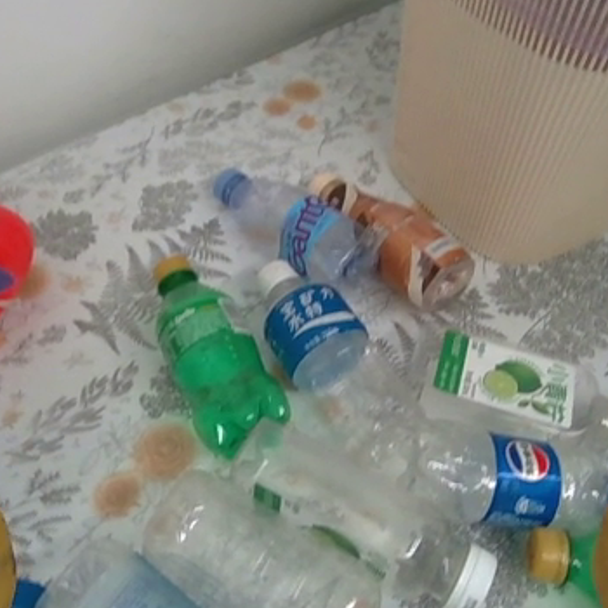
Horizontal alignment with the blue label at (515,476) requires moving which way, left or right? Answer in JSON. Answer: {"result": "right"}
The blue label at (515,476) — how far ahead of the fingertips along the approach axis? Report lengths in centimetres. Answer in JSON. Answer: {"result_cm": 24.6}
